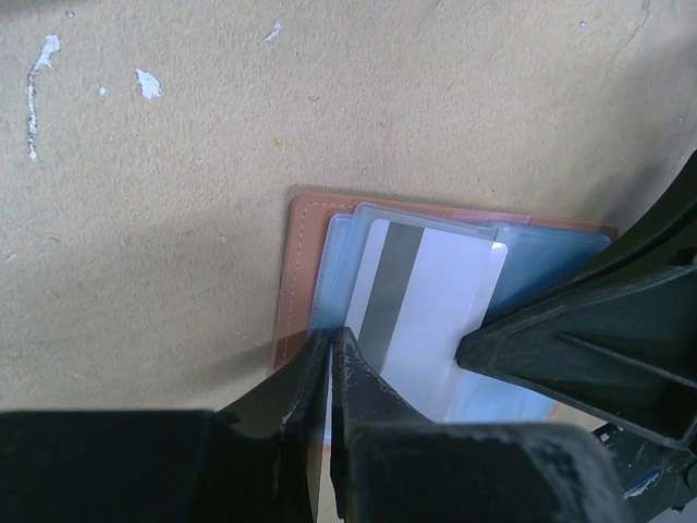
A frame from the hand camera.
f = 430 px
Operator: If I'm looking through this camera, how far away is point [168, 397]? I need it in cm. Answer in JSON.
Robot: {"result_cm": 14.1}
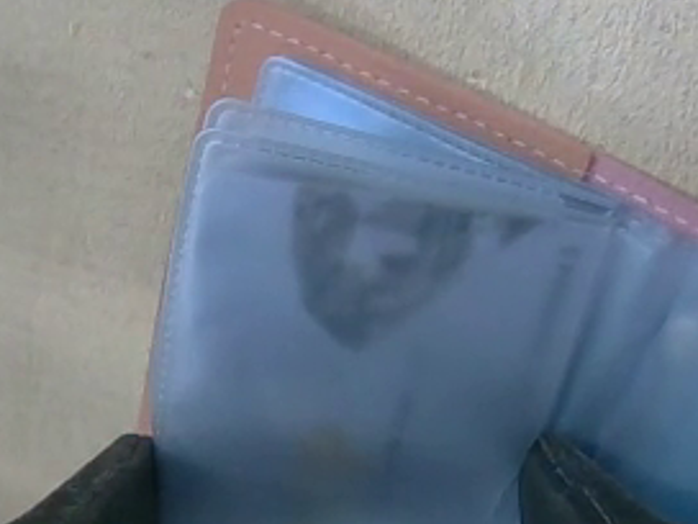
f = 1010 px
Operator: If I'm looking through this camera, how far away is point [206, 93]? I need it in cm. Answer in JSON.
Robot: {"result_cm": 16.6}
